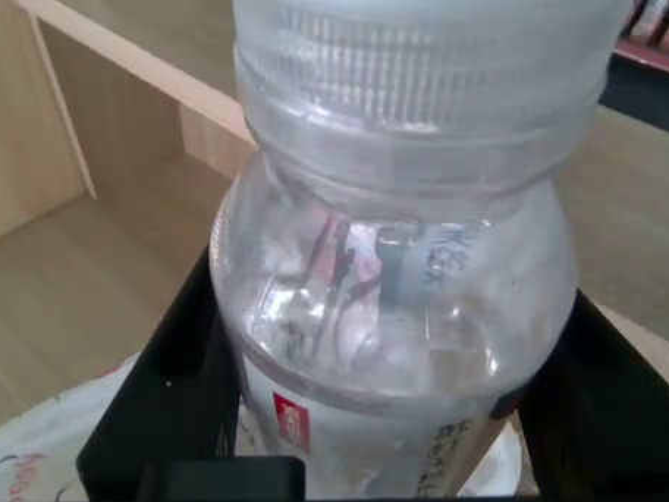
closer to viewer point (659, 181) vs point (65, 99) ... point (659, 181)
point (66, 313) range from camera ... 49.5 centimeters
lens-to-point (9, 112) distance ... 49.0 centimeters
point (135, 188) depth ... 62.4 centimeters
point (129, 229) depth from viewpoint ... 57.6 centimeters
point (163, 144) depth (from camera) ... 65.4 centimeters
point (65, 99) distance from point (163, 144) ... 14.9 centimeters
